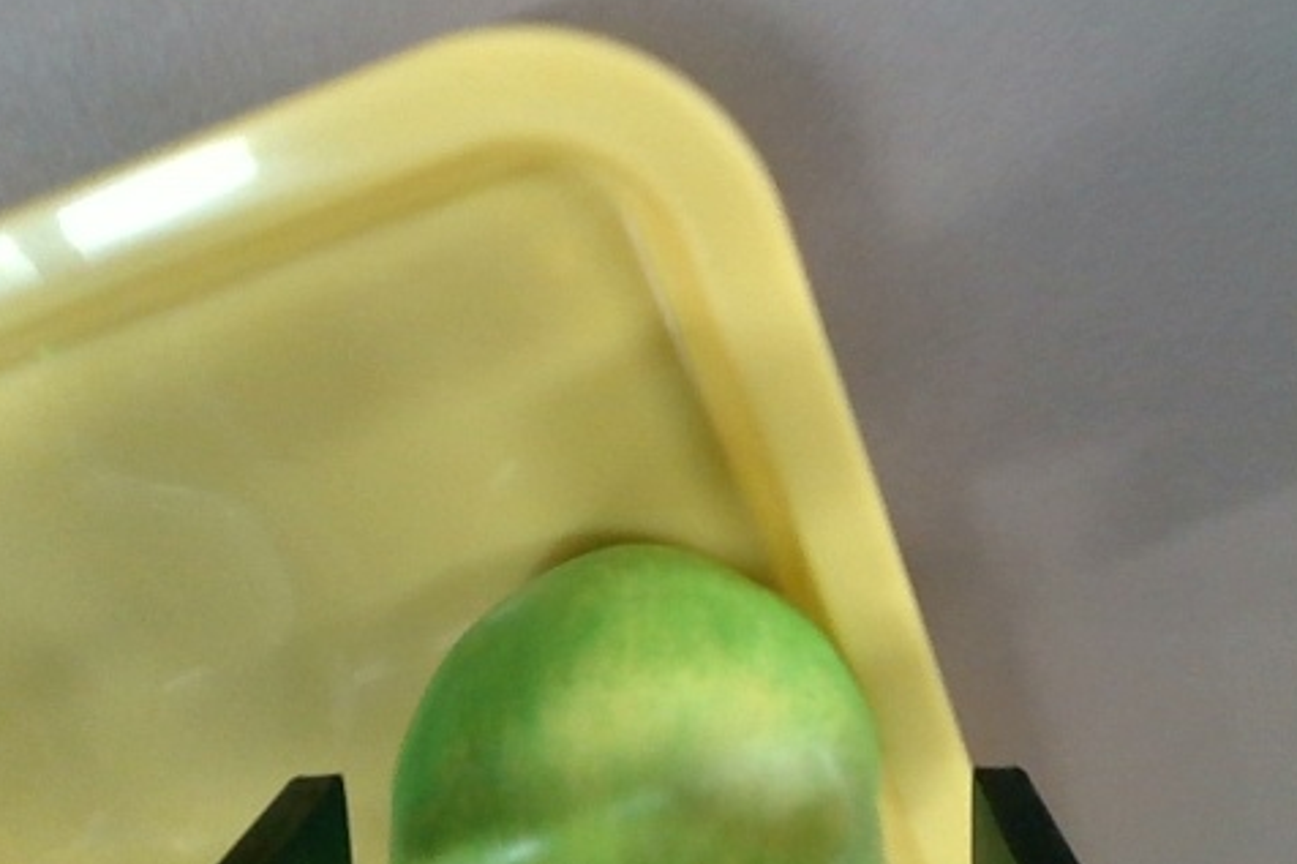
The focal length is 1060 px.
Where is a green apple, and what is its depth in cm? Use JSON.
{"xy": [636, 840], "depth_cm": 14.2}
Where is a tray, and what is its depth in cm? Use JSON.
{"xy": [219, 423], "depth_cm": 17.1}
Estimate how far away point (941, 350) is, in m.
0.186
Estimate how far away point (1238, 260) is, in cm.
18.1
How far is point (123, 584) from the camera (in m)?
0.183
